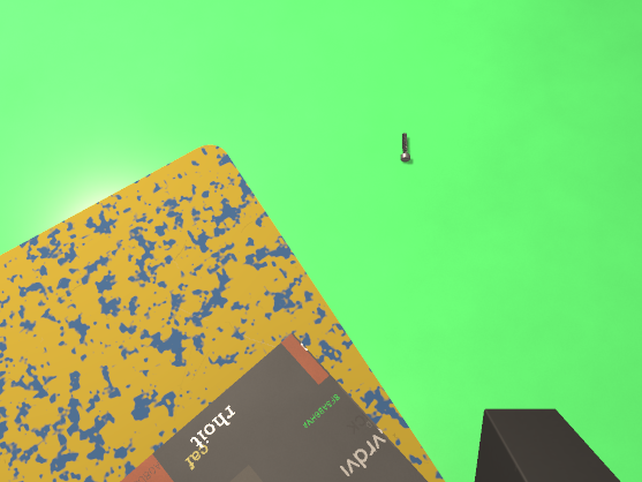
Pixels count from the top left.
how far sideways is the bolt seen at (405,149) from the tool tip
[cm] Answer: Right 8.3 centimetres.
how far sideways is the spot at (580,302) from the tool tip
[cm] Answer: Right 17.3 centimetres.
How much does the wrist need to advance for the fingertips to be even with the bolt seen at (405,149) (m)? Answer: Around 0.304 metres.
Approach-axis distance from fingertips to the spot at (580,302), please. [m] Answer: Around 0.244 metres.
